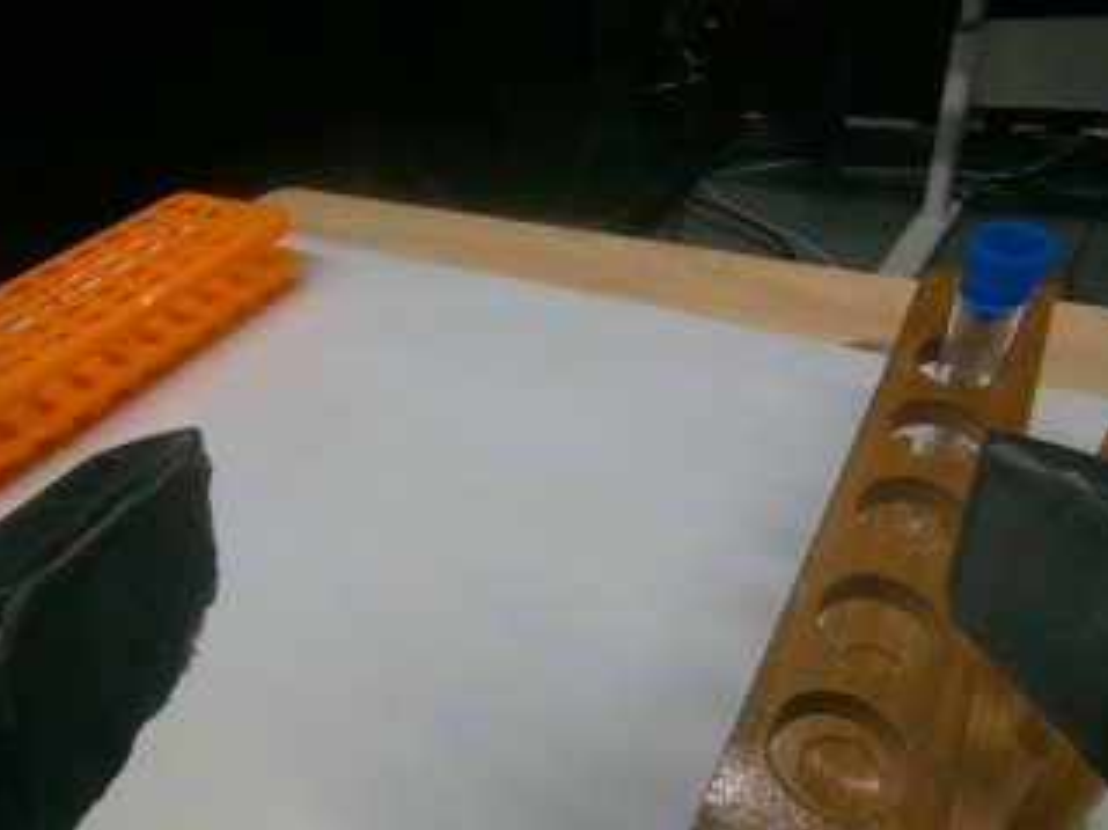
Question: Report the depth value at the wooden tube rack at (852, 755).
Answer: Approx. 13.0 cm

Question: With the gripper opened to 4 cm, will the blue cap at (1012, 248) fit between the fingers? Return a boolean.
Answer: True

Question: Estimate depth: the orange rack at (36, 355).
Answer: Approx. 38.4 cm

